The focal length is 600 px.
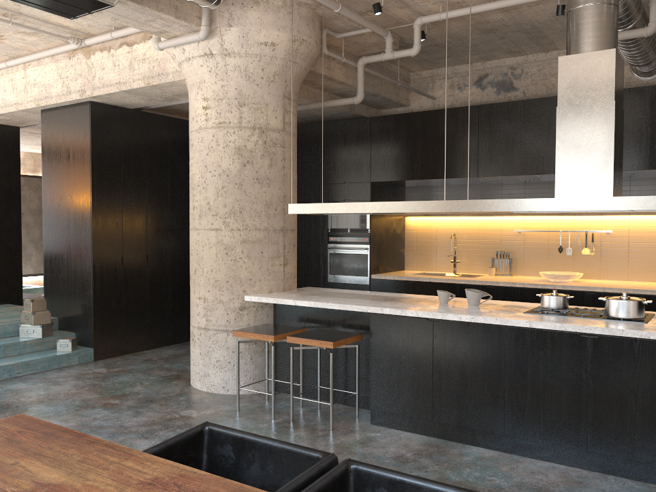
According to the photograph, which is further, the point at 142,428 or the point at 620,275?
the point at 620,275

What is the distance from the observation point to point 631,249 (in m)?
7.13

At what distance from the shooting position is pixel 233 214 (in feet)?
18.5

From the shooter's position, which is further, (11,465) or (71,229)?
(71,229)

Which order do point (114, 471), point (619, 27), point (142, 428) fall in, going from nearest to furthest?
point (114, 471) → point (142, 428) → point (619, 27)

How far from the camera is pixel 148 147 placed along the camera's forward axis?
7.66 m

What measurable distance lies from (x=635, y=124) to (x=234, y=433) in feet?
18.0

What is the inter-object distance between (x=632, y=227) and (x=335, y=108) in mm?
3970

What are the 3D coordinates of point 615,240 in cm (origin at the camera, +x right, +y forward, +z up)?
(345, 722, 7)

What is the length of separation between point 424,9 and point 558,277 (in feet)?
11.0

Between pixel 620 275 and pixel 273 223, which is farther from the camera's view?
pixel 620 275

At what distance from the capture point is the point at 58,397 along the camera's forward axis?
5588 millimetres

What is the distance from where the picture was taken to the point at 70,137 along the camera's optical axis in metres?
7.19

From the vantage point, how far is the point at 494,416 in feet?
13.9

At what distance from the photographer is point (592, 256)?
736 cm

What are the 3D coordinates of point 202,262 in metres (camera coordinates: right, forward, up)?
(-1.20, 5.77, -0.16)

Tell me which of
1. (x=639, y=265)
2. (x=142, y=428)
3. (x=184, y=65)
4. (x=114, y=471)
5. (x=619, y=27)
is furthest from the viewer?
(x=639, y=265)

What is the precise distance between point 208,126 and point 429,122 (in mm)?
2978

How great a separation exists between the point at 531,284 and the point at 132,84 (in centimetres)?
486

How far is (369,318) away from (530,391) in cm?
154

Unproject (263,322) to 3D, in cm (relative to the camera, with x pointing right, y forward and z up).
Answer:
(-61, 573, -72)

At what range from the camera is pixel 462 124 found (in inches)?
284

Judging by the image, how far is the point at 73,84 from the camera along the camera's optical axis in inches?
272
